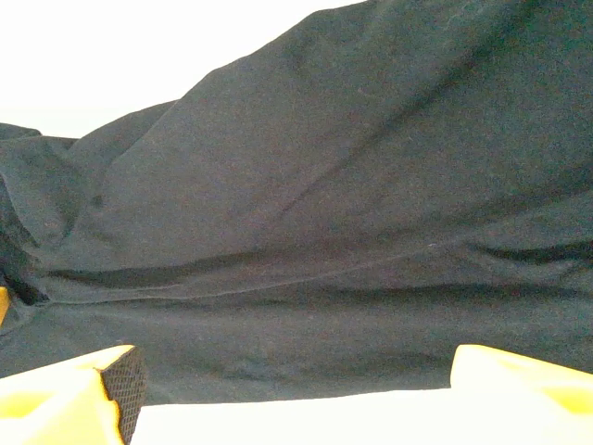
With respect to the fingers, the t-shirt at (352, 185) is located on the right.
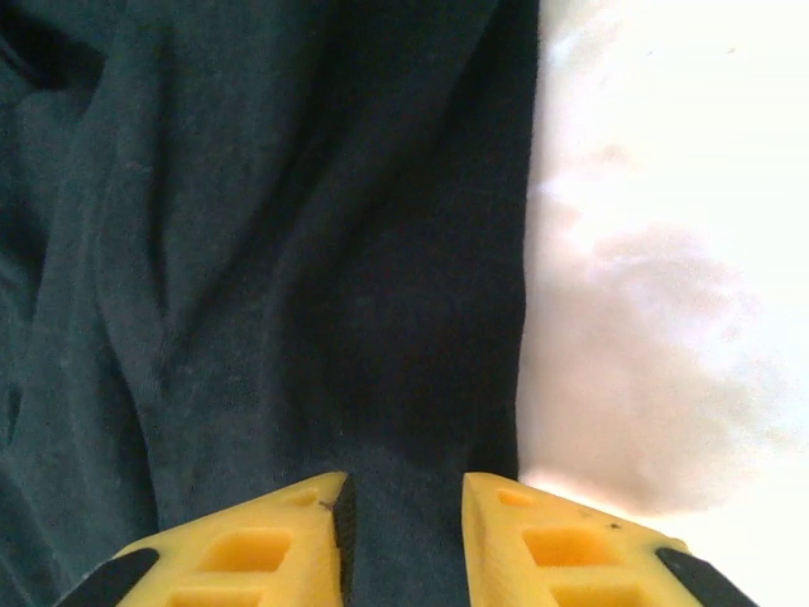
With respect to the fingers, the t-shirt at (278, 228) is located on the left.
